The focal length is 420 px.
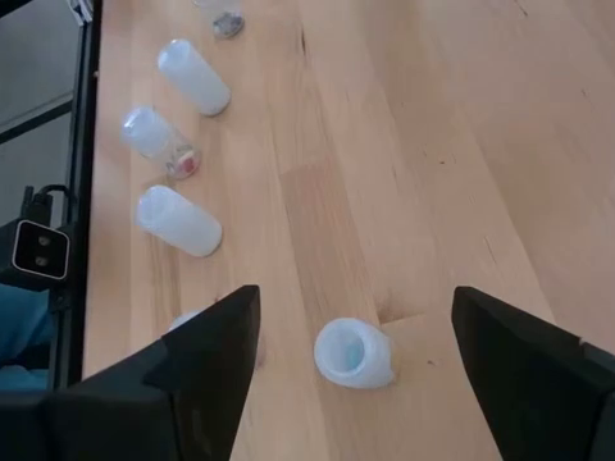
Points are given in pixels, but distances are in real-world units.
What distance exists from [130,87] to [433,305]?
1.230 feet

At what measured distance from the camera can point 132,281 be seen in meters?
0.341

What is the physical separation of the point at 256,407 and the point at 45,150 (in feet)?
6.675

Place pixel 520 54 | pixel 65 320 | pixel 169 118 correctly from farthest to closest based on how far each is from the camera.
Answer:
pixel 169 118 → pixel 65 320 → pixel 520 54

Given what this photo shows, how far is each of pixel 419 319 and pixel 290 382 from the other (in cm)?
9.0

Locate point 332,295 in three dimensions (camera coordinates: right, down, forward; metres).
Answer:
(0.017, 0.042, 0.274)

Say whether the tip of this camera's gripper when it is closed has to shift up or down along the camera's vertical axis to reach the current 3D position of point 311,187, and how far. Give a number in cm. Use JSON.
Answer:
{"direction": "up", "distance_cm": 5.0}

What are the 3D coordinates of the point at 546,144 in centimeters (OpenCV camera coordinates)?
(15.2, -5.5, 25.8)

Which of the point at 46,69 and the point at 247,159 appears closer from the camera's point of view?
the point at 247,159

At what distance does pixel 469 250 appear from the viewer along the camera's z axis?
0.252 metres

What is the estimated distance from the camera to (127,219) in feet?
1.209

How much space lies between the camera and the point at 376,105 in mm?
315

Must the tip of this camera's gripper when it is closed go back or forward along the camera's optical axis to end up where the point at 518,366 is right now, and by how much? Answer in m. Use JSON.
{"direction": "back", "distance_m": 0.031}

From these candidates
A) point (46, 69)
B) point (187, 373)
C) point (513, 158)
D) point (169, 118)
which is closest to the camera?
point (187, 373)

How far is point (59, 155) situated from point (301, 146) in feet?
6.132

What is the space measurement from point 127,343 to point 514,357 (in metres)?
0.307

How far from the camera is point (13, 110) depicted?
2116 millimetres

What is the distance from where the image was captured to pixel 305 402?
0.838 feet

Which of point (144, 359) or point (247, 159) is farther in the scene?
point (247, 159)

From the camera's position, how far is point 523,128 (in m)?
0.266

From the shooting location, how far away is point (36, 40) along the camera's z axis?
229.7 centimetres

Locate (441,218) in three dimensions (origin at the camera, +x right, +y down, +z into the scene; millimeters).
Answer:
(87, -8, 266)

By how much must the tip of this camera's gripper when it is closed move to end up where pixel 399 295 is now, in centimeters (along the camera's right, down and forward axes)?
(4.3, 2.2, 14.9)

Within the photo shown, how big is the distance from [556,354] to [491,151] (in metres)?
0.227

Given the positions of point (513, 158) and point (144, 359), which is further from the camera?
point (513, 158)

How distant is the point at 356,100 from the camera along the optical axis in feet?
1.060

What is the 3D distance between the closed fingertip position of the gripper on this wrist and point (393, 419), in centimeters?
15.8
